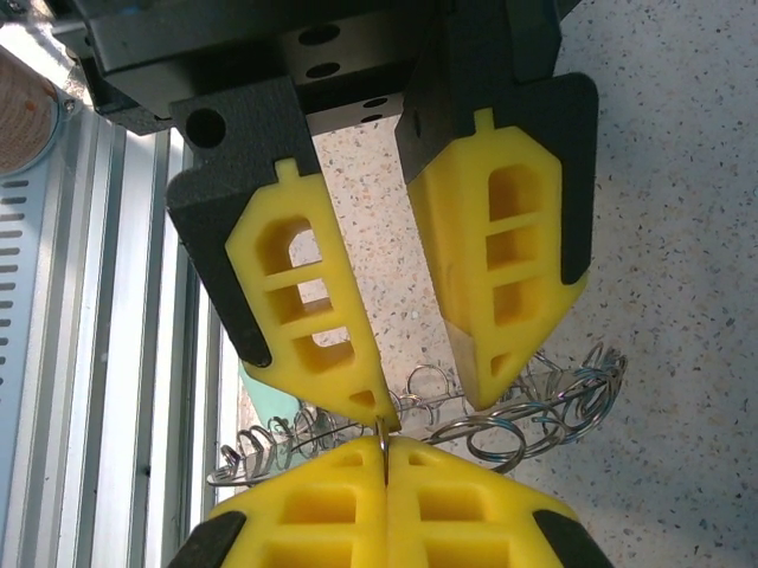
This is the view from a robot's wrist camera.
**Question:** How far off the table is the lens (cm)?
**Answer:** 24.5

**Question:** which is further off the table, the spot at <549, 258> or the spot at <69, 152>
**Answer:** spot at <549, 258>

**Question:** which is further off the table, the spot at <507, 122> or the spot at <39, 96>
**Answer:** spot at <507, 122>

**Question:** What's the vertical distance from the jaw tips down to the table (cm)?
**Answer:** 14.8

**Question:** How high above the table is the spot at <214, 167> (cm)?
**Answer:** 17.7

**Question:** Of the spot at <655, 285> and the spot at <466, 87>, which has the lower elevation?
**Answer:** spot at <655, 285>

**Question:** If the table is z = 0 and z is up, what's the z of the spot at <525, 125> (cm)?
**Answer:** 17.1

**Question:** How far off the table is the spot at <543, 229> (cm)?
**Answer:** 15.8

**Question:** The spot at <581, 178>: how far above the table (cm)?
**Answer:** 16.2

